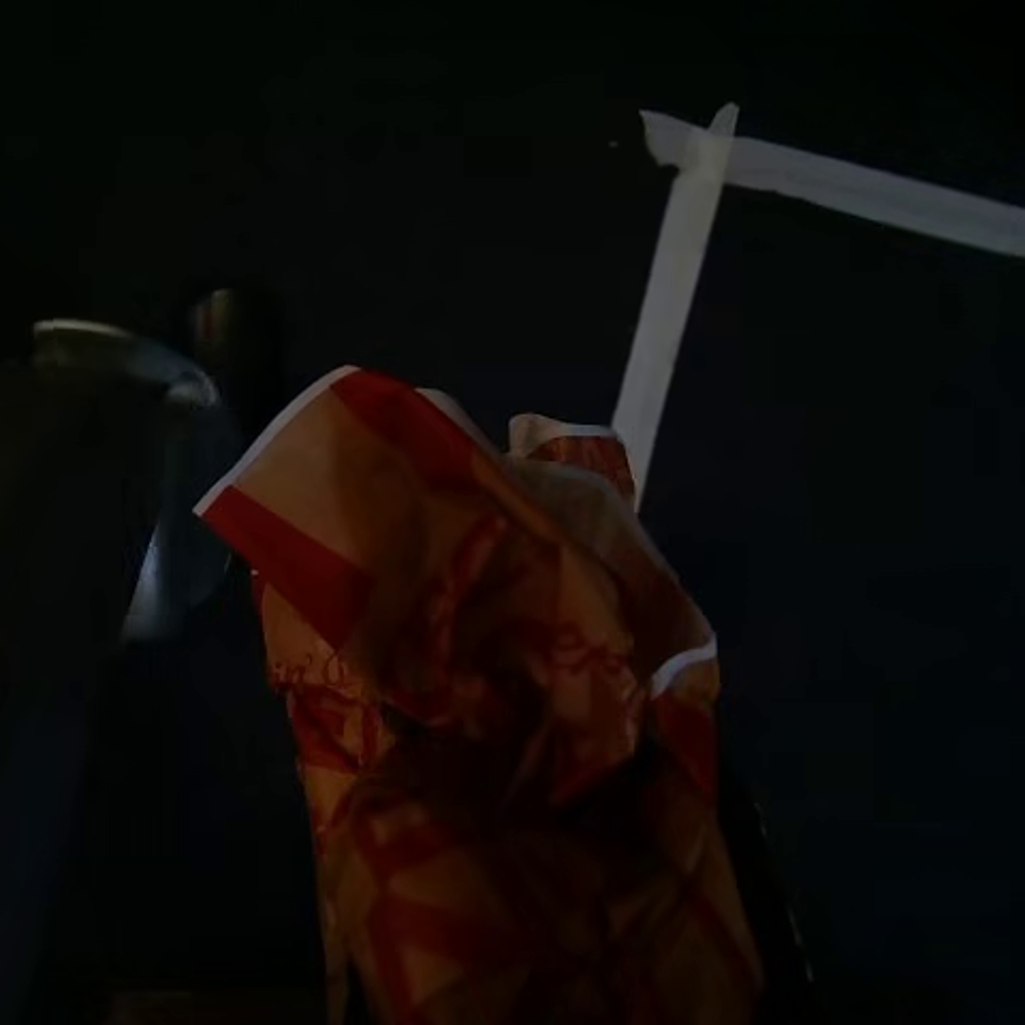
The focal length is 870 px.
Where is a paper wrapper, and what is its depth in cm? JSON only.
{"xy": [494, 671], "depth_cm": 7.2}
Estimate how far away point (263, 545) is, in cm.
7.6
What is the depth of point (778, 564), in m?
0.642
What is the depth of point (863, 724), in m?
0.673
